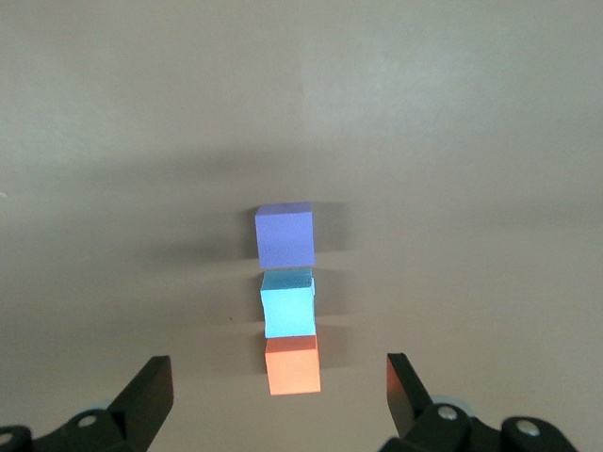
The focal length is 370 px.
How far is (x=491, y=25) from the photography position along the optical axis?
38.4 centimetres

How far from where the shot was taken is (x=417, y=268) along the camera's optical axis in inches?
18.22

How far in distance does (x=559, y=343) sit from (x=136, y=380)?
55.5cm

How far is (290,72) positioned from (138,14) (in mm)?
172

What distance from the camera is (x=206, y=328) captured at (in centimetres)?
49.0

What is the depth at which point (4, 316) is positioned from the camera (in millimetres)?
486

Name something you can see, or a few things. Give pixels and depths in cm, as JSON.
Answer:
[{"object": "blue block", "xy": [287, 302], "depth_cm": 41.9}]

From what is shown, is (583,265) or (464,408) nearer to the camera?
(583,265)

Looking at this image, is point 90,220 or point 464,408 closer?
point 90,220

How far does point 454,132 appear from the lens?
1.363 feet

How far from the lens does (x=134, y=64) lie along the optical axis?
39.9 centimetres

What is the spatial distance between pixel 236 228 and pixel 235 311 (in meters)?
0.115

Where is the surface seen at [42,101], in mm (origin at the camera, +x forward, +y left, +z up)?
(410, 297, 144)

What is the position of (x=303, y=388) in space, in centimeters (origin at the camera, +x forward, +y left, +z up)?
(44.6, 0.0, -19.8)

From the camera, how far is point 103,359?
1.653 ft

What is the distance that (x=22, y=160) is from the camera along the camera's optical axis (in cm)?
42.9

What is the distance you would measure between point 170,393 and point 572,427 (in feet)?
2.067

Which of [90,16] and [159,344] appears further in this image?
[159,344]
